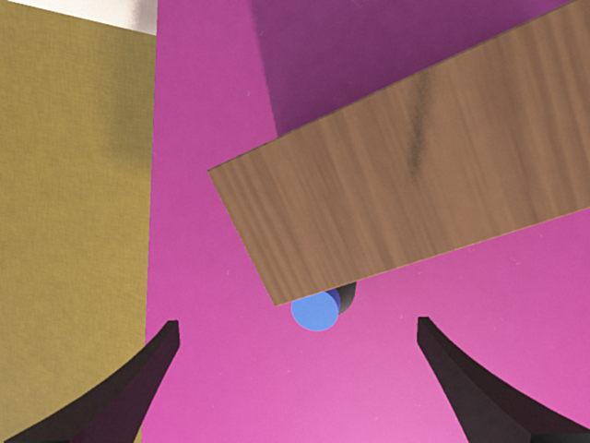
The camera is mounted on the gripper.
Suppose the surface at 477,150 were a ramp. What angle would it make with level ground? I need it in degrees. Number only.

0

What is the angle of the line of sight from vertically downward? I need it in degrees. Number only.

22

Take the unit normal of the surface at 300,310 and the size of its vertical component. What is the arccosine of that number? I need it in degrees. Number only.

0

